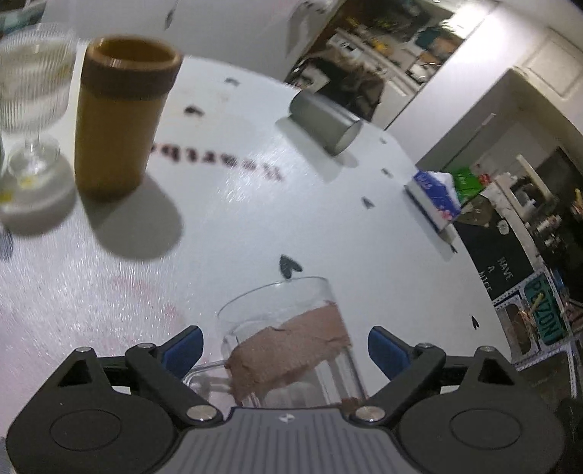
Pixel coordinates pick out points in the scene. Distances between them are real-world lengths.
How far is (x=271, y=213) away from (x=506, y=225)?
5.129ft

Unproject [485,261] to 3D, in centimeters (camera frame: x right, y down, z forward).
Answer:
(109.5, 11.1, 133.9)

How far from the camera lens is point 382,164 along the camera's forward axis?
0.57 metres

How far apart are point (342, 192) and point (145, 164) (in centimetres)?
26.5

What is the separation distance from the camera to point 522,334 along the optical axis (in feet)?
3.36

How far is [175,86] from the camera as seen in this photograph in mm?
361

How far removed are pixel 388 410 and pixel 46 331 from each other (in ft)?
0.62

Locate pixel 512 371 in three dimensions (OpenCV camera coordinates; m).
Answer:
(0.072, 0.041, 0.063)

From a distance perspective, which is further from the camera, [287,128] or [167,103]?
[287,128]

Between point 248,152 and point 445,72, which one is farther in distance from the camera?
point 445,72

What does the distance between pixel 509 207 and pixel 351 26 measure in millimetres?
2557

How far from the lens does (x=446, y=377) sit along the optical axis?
8.1 centimetres

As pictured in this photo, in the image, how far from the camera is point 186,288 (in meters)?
0.20

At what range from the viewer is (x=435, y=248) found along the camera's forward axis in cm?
47.0

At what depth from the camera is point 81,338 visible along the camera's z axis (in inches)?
5.24

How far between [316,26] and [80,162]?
1.16m

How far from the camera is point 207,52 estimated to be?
936 millimetres

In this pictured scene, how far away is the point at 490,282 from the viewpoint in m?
1.28

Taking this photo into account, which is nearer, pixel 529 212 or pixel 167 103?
pixel 167 103

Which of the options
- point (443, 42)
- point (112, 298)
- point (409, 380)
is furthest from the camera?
point (443, 42)

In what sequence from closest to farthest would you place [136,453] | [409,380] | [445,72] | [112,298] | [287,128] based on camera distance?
[136,453]
[409,380]
[112,298]
[287,128]
[445,72]

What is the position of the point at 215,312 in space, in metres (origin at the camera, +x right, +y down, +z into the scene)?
(-0.055, 0.054, 0.196)

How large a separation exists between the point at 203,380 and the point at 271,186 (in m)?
0.22
